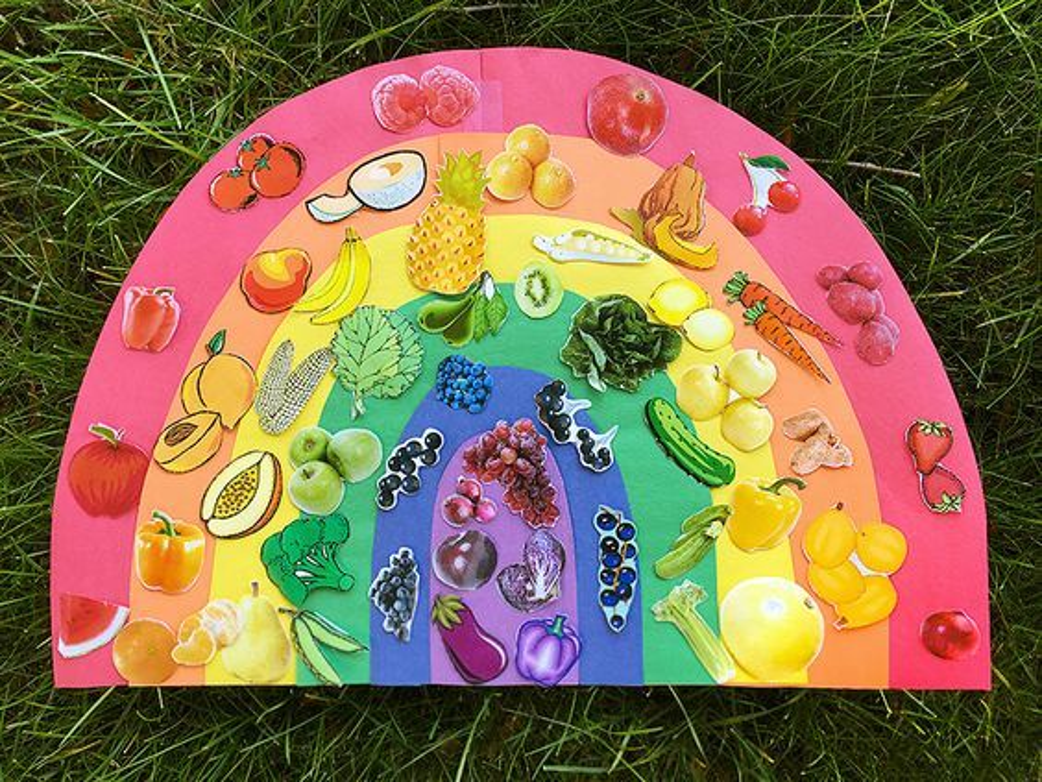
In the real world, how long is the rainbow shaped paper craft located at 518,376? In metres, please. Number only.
0.540

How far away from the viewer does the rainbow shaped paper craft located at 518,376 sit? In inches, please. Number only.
37.3

